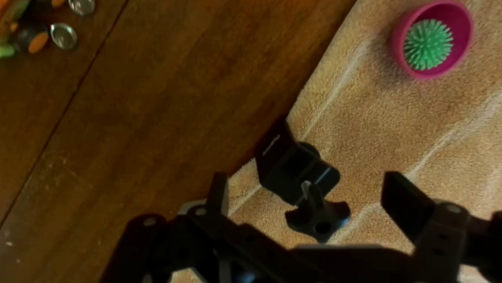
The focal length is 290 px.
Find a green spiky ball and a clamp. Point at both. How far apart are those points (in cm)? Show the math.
Green spiky ball: pixel (428, 44), depth: about 22.1 cm
Clamp: pixel (292, 169), depth: about 23.2 cm
Offset in the image plane: about 14.2 cm
Depth offset = 23.2 - 22.1 = 1.1 cm
Total distance = sqrt(offset in the image plane^2 + depth offset^2) = sqrt(14.2^2 + 1.1^2) = 14.2 cm
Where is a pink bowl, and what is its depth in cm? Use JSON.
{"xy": [464, 35], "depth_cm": 22.3}
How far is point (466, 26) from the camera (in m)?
0.22
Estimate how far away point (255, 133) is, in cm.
28.6
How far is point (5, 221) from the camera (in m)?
0.31
